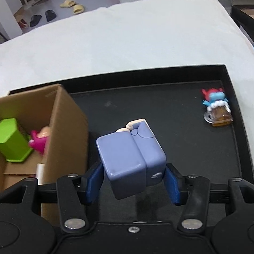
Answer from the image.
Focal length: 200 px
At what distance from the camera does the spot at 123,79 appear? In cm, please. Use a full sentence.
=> The spot at 123,79 is at a depth of 30.8 centimetres.
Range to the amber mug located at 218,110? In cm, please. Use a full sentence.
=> The amber mug located at 218,110 appears at a camera distance of 24.1 centimetres.
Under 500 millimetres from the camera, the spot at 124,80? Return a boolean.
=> true
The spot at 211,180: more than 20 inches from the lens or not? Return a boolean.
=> false
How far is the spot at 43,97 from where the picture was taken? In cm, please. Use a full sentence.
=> The depth of the spot at 43,97 is 23.0 centimetres.
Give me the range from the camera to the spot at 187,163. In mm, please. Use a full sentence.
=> The camera is separated from the spot at 187,163 by 234 millimetres.
